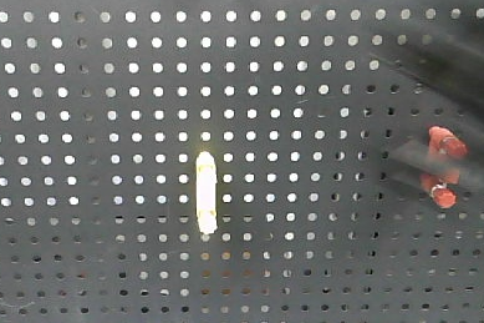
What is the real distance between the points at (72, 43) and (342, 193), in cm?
21.3
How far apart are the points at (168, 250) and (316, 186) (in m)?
0.119
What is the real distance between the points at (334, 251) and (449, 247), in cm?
9.0
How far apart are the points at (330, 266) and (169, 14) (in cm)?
21.7
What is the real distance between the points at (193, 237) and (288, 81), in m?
0.132
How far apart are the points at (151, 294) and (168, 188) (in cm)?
9.0
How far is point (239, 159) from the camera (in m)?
0.432
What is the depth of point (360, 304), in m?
0.483
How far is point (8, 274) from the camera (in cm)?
46.5
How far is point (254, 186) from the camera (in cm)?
44.1
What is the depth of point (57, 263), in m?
0.462
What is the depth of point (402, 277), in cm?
47.6
